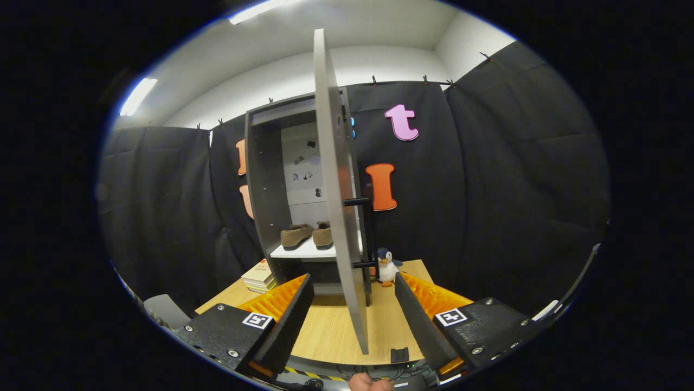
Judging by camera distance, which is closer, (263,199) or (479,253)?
(263,199)

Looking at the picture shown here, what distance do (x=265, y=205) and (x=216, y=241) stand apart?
841mm

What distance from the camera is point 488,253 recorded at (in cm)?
81.5

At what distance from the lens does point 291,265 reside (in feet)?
2.411

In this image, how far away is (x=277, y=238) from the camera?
0.680 m

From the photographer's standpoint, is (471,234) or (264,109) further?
(471,234)

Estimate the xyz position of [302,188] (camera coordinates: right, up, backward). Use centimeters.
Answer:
(-23.4, 7.5, -80.8)

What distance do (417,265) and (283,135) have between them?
1.059 meters

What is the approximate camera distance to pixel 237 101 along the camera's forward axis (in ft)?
3.667

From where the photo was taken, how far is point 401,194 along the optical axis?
97.3 centimetres

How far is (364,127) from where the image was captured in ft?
3.144

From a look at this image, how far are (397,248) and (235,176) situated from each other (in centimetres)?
124.9

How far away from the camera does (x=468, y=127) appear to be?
82.7 centimetres

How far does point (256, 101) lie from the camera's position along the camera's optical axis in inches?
43.53

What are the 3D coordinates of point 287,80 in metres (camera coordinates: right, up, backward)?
(-0.543, 1.171, -1.063)

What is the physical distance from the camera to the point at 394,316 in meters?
0.528

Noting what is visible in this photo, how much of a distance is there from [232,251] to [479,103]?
2.077 meters

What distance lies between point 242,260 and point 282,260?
740 millimetres

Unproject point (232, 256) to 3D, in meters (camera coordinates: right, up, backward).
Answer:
(-0.902, -0.463, -1.068)

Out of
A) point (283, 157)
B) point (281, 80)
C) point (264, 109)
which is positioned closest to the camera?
point (264, 109)

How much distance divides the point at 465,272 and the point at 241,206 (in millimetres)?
1650

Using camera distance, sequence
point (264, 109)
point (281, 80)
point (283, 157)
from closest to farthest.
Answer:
point (264, 109) < point (283, 157) < point (281, 80)
